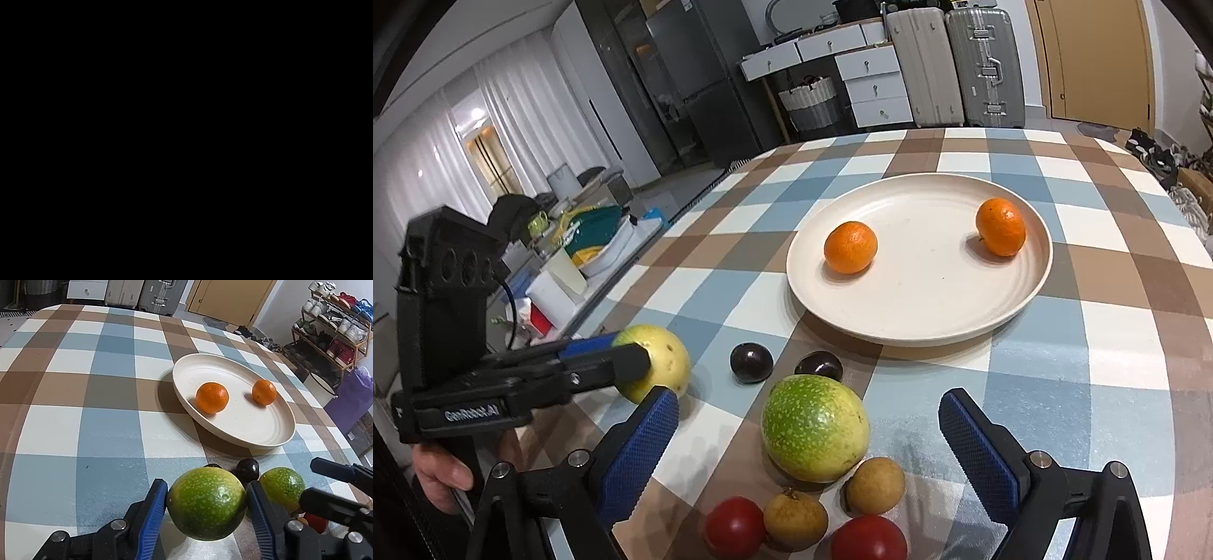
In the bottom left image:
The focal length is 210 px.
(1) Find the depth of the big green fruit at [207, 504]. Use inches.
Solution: 4.1 in
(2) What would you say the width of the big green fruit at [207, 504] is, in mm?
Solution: 44 mm
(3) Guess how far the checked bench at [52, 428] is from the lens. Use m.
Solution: 0.164 m
